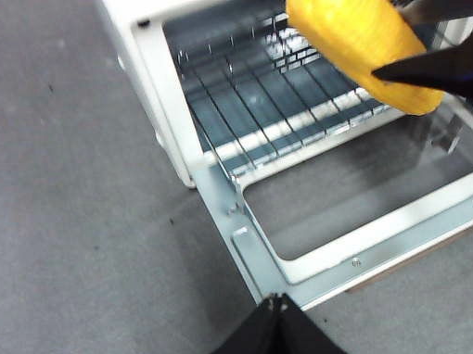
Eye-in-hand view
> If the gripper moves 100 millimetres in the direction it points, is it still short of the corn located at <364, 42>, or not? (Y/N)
Y
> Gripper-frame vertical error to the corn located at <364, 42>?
85 millimetres up
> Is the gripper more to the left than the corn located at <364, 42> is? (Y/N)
Y
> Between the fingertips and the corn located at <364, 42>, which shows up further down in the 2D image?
the fingertips
